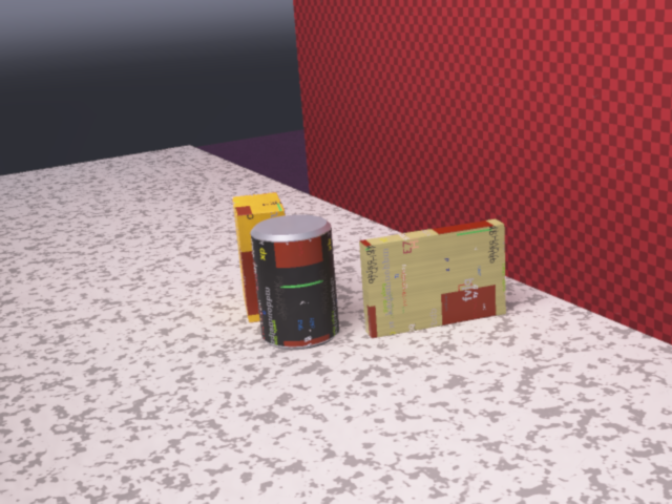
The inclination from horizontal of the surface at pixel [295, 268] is 90°.
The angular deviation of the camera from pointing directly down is 72°.
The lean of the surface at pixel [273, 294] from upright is 0°.
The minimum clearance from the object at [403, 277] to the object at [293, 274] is 2.4 cm.
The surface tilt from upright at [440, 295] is 0°.
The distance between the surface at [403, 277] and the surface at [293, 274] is 10.4 cm.
